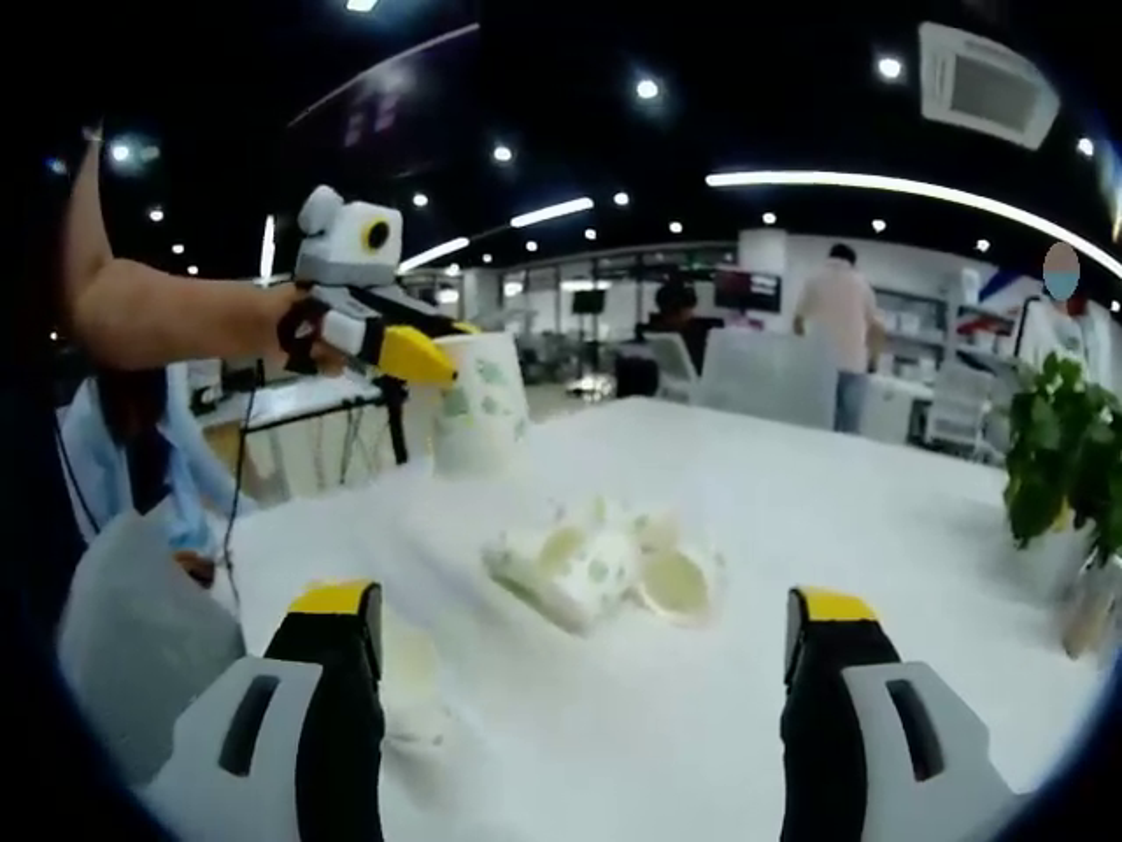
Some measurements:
Estimate the distance from the camera to the paper cup at (x=481, y=421).
A: 4.6cm
B: 9.8cm
C: 20.6cm
D: 2.2cm
Answer: C: 20.6cm
Along whichever side is longest, how long is the paper cup at (x=481, y=421)?
A: 26.2cm
B: 4.6cm
C: 8.2cm
D: 14.6cm
Answer: C: 8.2cm
Tell me the width of the paper cup at (x=481, y=421) in the real world.
A: 13.6cm
B: 3.2cm
C: 8.4cm
D: 5.2cm
Answer: D: 5.2cm
